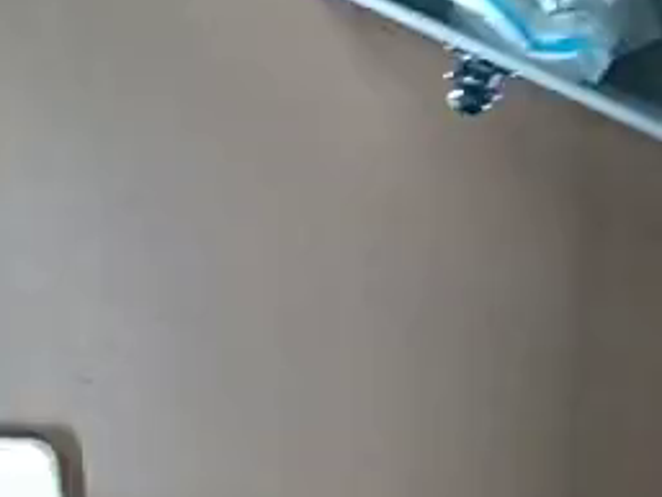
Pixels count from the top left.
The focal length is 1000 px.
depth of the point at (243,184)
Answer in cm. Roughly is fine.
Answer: 59 cm.
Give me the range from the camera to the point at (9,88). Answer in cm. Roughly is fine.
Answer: 61 cm.
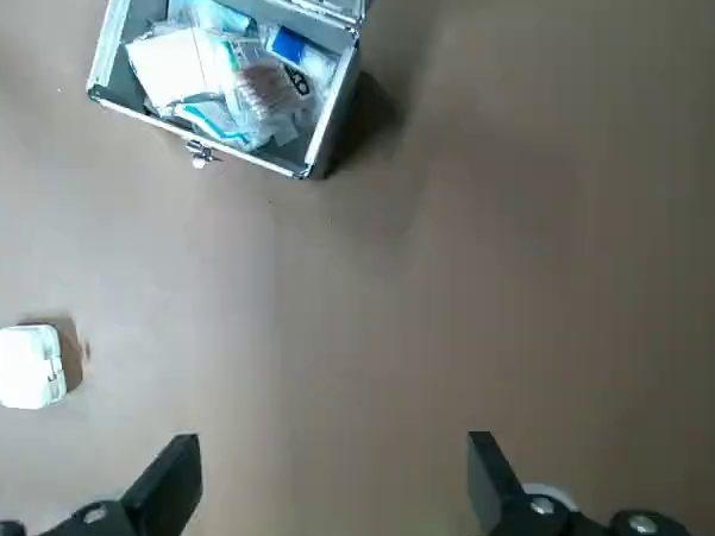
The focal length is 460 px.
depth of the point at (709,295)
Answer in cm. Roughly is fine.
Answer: 59 cm.
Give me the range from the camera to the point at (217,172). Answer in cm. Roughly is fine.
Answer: 60 cm.
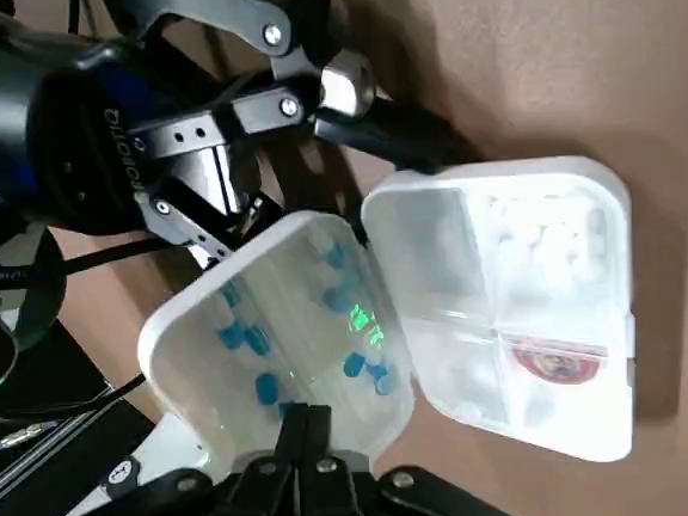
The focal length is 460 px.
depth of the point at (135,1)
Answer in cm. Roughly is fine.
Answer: 13 cm.
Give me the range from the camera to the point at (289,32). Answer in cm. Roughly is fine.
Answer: 12 cm.
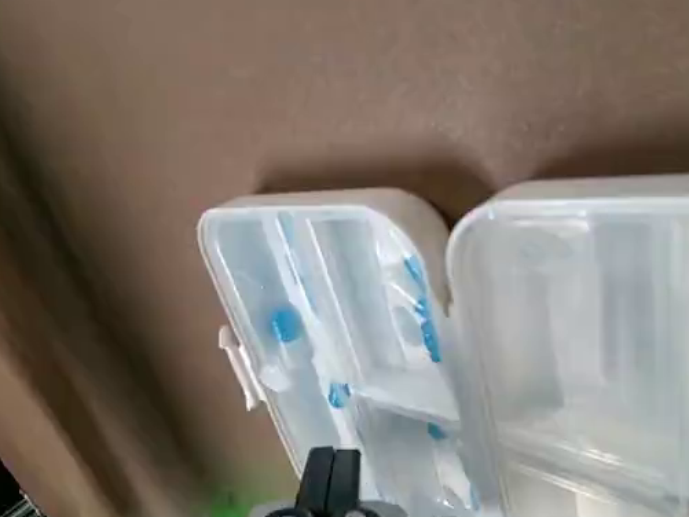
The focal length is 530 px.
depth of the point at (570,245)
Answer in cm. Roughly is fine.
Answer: 8 cm.
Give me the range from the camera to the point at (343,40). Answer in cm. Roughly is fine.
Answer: 11 cm.
